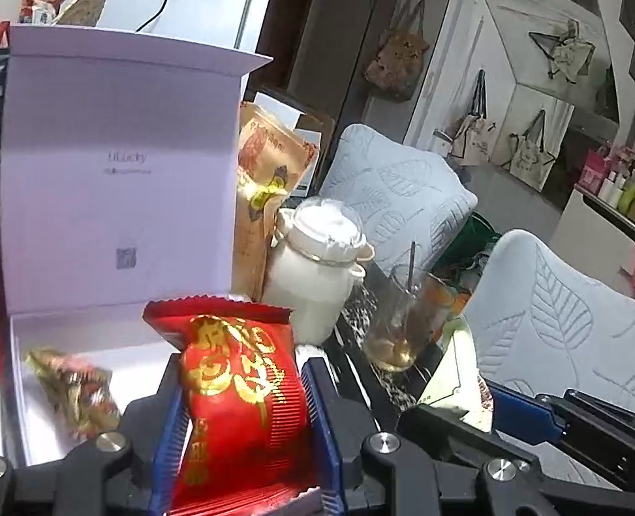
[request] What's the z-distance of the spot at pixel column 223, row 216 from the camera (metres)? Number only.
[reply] 0.380
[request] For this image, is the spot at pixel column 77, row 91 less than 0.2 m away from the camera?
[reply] no
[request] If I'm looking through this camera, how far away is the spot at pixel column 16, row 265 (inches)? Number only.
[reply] 10.1
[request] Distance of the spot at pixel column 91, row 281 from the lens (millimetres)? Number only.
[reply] 304
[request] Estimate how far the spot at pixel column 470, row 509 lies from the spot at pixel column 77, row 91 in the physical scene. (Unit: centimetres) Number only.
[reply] 35.4
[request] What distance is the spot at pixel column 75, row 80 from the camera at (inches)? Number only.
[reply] 10.3
